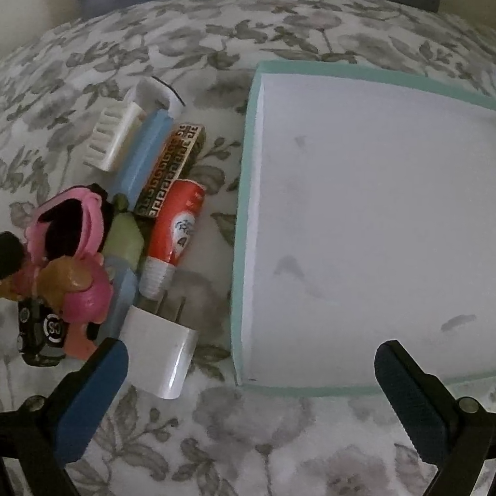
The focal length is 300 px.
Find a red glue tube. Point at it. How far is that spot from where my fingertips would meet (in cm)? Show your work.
Where the fingertips would meet: at (251, 334), depth ≈ 12.9 cm
Red glue tube: at (175, 225), depth ≈ 17.0 cm
Forward = object depth − fingertip depth = 17.0 − 12.9 = 4.1 cm
Right of the fingertips ≈ -4.4 cm
Down from the fingertips ≈ -5.2 cm
Distance = √(forward² + right² + down²) = √(4.1² + (-4.4)² + (-5.2)²) = 8.0 cm
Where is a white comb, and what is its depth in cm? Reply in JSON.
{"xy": [118, 123], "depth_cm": 16.9}
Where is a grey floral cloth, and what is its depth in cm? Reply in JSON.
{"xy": [220, 463], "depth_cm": 14.4}
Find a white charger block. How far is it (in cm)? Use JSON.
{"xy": [161, 347], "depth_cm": 14.7}
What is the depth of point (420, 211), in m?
0.179
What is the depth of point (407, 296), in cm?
16.4
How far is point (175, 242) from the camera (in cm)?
17.1
